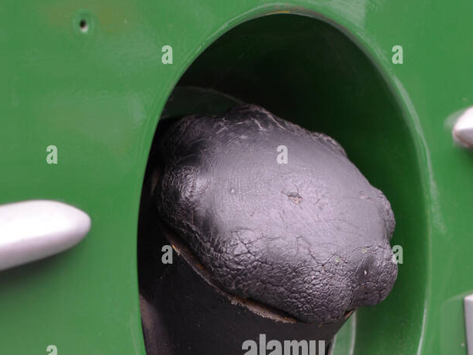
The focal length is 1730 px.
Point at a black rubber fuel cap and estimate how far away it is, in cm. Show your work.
Location: (276, 213)
Edges: (163, 137), (389, 291)
Size in the image = √((389 − 163)² + (291 − 137)²) = 273 px
True size ≈ 11.0 cm
Depth = focal length × true size ÷ size in the image = 1730 × 11.0 ÷ 273 = 69.7 cm
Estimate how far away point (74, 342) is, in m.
0.634
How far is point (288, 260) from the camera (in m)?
0.685
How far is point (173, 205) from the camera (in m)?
0.698
